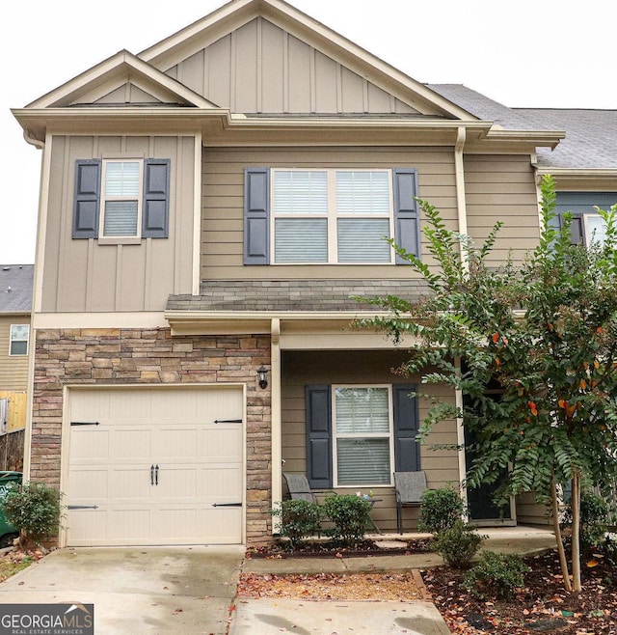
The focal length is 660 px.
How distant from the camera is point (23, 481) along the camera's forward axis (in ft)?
26.3

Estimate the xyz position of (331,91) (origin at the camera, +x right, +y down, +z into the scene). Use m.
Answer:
(0.33, -3.27, 9.58)

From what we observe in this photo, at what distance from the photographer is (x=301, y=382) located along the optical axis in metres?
8.90

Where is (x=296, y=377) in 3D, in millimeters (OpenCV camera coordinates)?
(-162, 810, 8906)

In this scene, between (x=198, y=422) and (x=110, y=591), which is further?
(x=198, y=422)

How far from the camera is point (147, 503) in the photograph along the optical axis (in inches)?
319

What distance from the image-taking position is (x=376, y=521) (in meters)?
8.62

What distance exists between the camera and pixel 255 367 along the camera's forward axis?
827cm

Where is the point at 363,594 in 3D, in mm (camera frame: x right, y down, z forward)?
(513, 2563, 6129)

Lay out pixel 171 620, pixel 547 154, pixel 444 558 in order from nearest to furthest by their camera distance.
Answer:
1. pixel 171 620
2. pixel 444 558
3. pixel 547 154

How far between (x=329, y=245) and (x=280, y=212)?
81 cm

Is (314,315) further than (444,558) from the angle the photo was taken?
Yes

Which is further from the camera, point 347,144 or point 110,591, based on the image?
point 347,144

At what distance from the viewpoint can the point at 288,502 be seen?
7.66 metres

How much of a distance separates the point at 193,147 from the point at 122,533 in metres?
4.97

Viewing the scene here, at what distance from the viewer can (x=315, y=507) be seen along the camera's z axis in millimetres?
7664

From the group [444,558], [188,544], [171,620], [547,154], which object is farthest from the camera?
[547,154]

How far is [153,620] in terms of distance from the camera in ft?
17.1

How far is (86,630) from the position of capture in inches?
190

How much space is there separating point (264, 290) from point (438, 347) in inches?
122

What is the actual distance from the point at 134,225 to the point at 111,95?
1905 millimetres

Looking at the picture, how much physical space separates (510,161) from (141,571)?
24.1 feet

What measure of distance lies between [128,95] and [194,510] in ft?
18.2
